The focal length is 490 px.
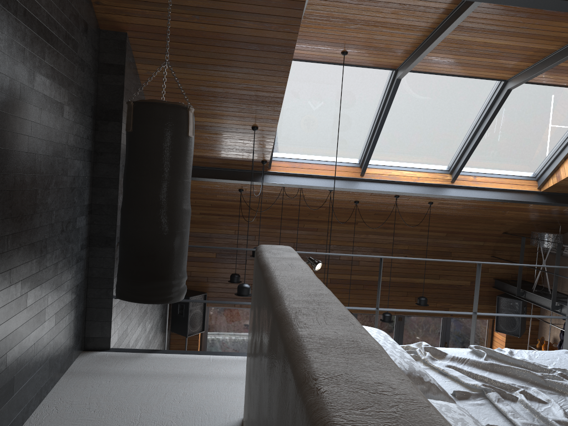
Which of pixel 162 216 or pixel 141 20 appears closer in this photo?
pixel 162 216

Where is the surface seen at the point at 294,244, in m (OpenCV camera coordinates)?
(0.19, 0.60, 8.95)

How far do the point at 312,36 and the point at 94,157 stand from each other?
2354 mm

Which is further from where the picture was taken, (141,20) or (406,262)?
(406,262)

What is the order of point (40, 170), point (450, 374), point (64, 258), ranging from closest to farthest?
point (450, 374)
point (40, 170)
point (64, 258)

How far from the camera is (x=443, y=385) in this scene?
222cm

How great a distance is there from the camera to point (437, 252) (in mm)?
9232

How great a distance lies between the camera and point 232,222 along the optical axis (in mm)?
8631

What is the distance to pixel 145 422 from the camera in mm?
2951

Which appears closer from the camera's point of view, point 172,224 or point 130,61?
point 172,224

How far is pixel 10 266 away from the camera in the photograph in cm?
251

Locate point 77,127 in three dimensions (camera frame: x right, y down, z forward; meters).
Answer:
(-1.48, -0.60, 3.53)

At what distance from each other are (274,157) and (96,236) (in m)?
3.15

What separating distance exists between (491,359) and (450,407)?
1162mm

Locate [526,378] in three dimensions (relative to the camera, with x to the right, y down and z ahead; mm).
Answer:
(1162, 797, 2361)

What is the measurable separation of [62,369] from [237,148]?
10.7ft

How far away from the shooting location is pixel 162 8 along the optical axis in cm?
372

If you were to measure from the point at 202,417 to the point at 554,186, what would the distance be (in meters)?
5.92

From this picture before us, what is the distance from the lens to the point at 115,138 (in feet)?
13.2

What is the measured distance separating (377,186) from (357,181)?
0.94ft

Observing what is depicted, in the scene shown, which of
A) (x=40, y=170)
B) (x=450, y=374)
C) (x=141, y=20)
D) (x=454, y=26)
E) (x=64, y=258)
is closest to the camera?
(x=450, y=374)

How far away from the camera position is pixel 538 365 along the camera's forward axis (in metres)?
2.49

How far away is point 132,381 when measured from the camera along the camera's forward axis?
353 cm
